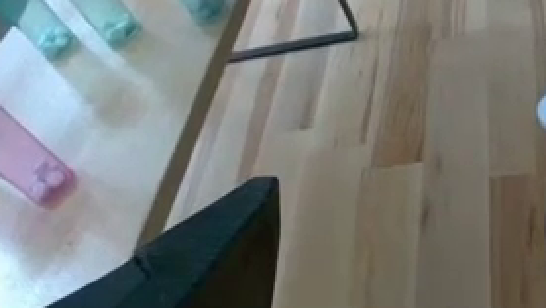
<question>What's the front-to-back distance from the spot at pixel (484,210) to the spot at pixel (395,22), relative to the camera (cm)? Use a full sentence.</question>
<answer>The depth gap between the spot at pixel (484,210) and the farther spot at pixel (395,22) is 14.6 cm.</answer>
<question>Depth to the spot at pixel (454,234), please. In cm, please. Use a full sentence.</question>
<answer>In camera coordinates, the spot at pixel (454,234) has a depth of 38.2 cm.</answer>
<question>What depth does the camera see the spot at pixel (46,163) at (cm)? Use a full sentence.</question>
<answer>By my estimate, the spot at pixel (46,163) is 32.3 cm from the camera.</answer>
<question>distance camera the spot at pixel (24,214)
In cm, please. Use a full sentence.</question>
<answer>The depth of the spot at pixel (24,214) is 33.4 cm.</answer>
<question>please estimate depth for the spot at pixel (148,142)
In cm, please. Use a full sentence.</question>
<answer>Measured from the camera, the spot at pixel (148,142) is 32.5 cm away.</answer>
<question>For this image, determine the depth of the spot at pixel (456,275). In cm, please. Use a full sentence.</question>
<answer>Looking through the camera, the spot at pixel (456,275) is about 36.6 cm away.</answer>
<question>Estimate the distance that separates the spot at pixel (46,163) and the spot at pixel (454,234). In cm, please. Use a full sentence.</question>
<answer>The distance from the spot at pixel (46,163) to the spot at pixel (454,234) is 23.0 cm.</answer>
